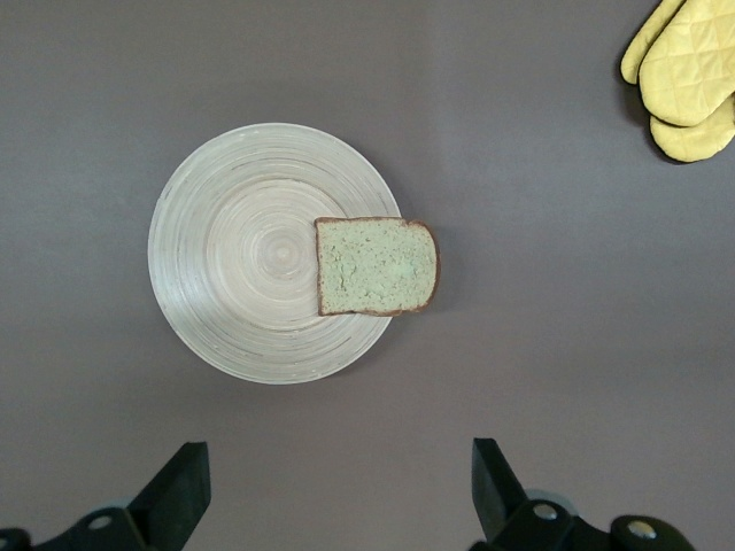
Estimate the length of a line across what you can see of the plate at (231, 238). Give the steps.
True span ≈ 30.2 cm
Opposite edges: (259, 381), (284, 124)
Span in pixels = √((284 - 259)² + (381 - 124)²) = 258 px
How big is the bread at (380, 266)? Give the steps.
True span ≈ 14.1 cm
Opposite edges: (318, 266), (439, 266)
Span in pixels = 439 - 318 = 121 px
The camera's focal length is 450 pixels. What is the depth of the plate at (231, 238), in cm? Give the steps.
Depth = focal length · true span / span in pixels = 450 · 30.2 / 258 = 52.7 cm
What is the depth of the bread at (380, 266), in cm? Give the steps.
Depth = focal length · true span / span in pixels = 450 · 14.1 / 121 = 52.4 cm
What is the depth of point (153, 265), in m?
0.518
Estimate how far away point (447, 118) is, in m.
0.534
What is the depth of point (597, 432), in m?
0.563
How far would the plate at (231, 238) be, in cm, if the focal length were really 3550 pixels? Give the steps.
Depth = focal length · true span / span in pixels = 3550 · 30.2 / 258 = 415.5 cm
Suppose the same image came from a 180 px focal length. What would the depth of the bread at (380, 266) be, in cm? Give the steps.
Depth = focal length · true span / span in pixels = 180 · 14.1 / 121 = 21.0 cm
